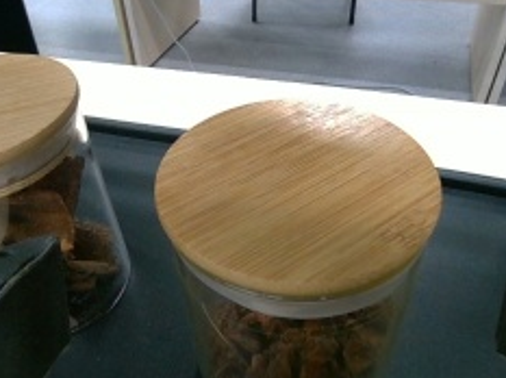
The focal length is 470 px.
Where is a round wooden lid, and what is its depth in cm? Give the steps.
Location: (298, 183)
Opposite edges: (157, 199), (439, 199)
Size in the image = 439 - 157 = 282 px
Physical size ~ 6.5 cm
Distance from the camera = focal length * physical size / size in the image = 470 * 6.5 / 282 = 10.8 cm
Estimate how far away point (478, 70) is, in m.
1.514
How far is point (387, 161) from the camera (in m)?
0.117
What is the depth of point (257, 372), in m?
0.124
